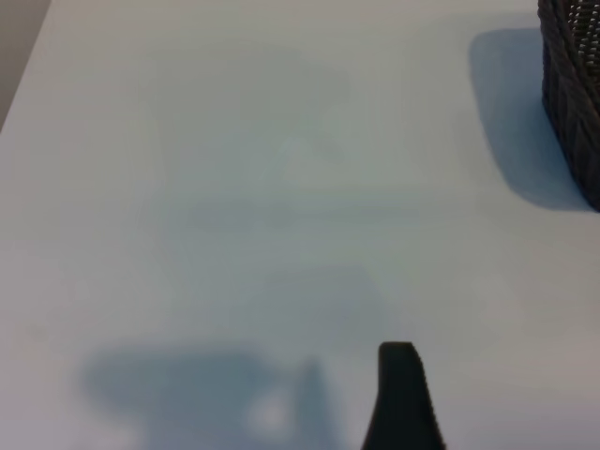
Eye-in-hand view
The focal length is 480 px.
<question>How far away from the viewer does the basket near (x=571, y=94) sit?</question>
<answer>10.8 in</answer>
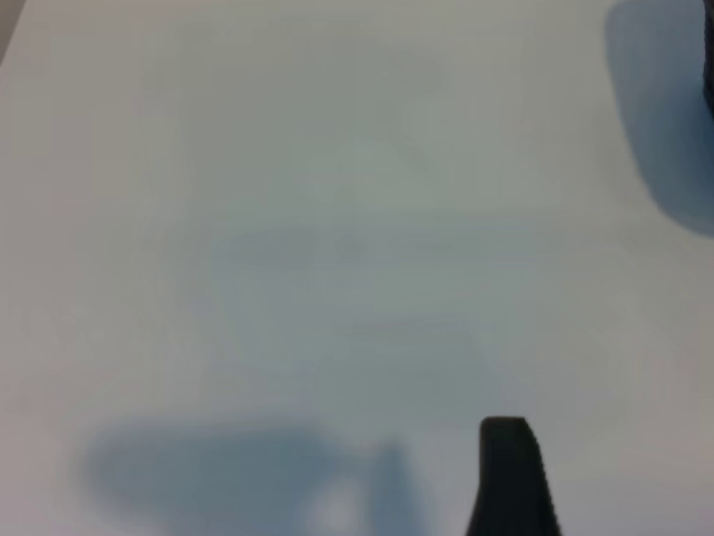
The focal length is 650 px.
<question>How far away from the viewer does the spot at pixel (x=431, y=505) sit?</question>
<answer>9.1 in</answer>
